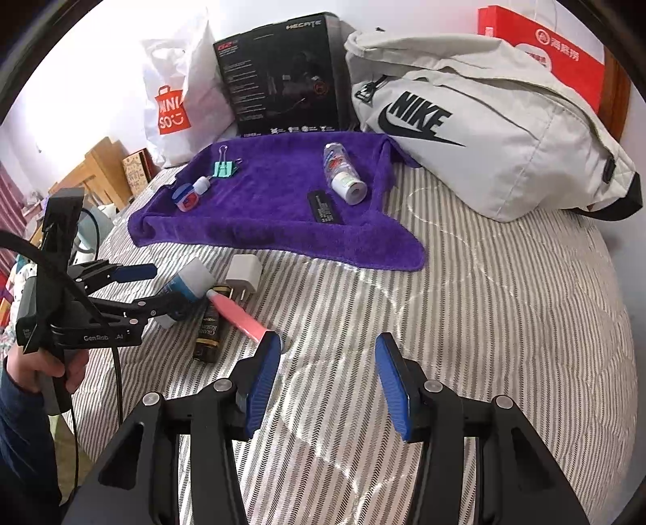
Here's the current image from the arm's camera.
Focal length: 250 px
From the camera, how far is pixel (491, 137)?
approximately 7.0 inches
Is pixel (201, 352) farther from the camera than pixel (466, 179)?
no
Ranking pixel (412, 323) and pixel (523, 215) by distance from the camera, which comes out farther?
pixel (523, 215)
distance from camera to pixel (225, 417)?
approximately 2.5 inches
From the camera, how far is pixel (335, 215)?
approximately 10.1 inches
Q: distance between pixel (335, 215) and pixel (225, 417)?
approximately 8.8 inches
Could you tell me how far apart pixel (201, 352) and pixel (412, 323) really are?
approximately 7.1 inches
